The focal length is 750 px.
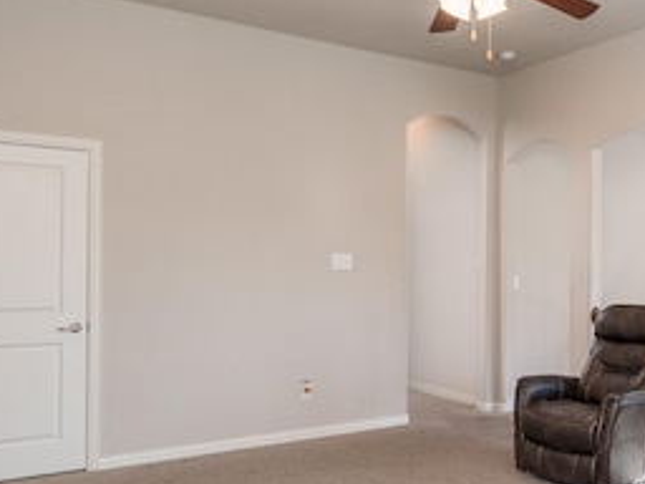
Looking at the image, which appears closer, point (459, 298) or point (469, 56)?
point (469, 56)

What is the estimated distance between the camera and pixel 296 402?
5.76 meters

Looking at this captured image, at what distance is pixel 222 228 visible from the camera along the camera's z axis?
5584mm

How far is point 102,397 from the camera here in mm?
5236

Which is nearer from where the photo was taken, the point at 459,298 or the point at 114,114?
the point at 114,114

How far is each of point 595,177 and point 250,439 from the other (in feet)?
10.5

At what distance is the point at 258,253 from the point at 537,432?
8.00ft

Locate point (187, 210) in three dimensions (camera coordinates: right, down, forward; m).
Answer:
(-0.85, -0.20, 5.48)

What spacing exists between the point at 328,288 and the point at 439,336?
199 cm

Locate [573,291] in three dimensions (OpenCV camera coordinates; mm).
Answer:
(1945, 382, 5567)

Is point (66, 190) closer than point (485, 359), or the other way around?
point (66, 190)

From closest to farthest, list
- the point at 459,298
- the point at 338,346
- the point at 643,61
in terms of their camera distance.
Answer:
the point at 643,61
the point at 338,346
the point at 459,298

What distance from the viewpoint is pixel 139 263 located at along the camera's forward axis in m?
5.35

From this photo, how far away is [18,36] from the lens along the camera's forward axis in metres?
5.15

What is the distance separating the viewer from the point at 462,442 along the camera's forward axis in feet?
17.6

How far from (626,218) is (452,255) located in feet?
5.75

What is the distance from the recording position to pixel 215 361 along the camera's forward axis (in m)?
5.54

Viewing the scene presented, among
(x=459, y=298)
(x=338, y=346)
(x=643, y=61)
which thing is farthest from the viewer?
(x=459, y=298)

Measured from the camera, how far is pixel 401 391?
6.15 metres

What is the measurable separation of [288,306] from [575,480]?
2.55 meters

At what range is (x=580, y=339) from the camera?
5478mm

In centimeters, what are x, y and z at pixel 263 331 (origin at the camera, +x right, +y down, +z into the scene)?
(-37, 65, 568)

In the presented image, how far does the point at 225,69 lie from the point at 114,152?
3.12 ft
